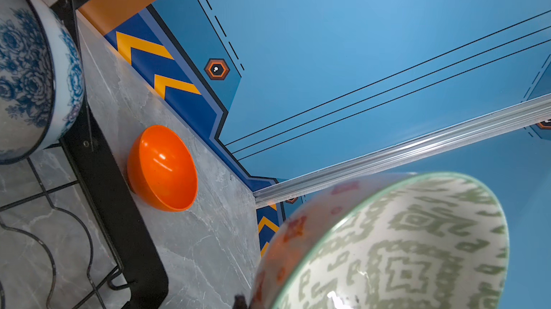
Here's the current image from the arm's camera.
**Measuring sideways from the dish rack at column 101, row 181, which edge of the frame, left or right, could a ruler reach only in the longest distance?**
right

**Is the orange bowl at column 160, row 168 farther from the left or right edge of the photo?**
right

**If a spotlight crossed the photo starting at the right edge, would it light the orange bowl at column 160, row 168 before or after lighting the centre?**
after

